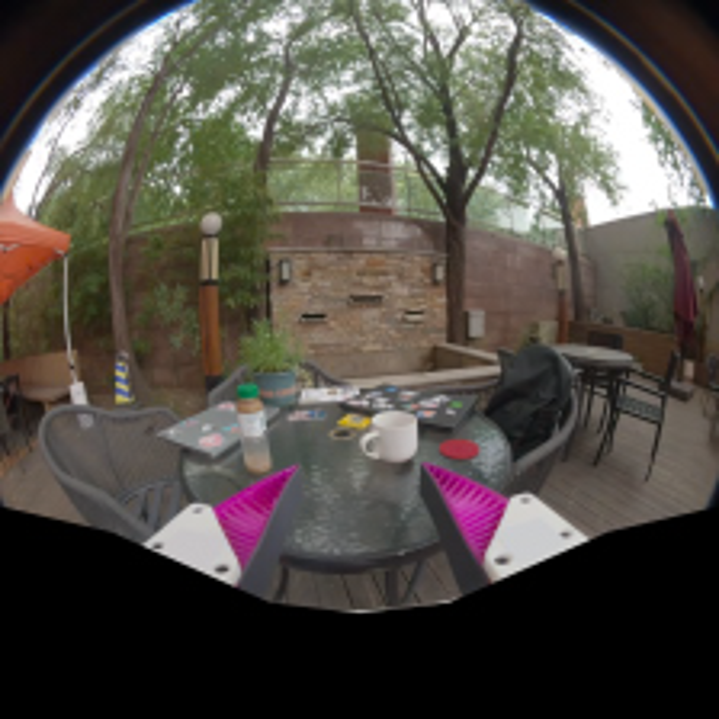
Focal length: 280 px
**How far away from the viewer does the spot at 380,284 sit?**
3.83 m.

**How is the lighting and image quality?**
Soft daylight lights the scene, with a bright washed-out sky, slight blur and strong fisheye distortion.

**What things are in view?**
A glass table with a mug, a bottle, laptops with stickers, a red disk and a potted plant, plus chairs, a black bag, trees, a lamp post and a stone wall.

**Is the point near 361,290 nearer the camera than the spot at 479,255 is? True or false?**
True.

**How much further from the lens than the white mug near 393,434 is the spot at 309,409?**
0.33 m.

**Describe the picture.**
A fisheye view from a gripper with pink-lined fingers shows a cluttered round table on an outdoor wooden patio surrounded by walls and trees.

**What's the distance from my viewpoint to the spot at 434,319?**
4.24 m.

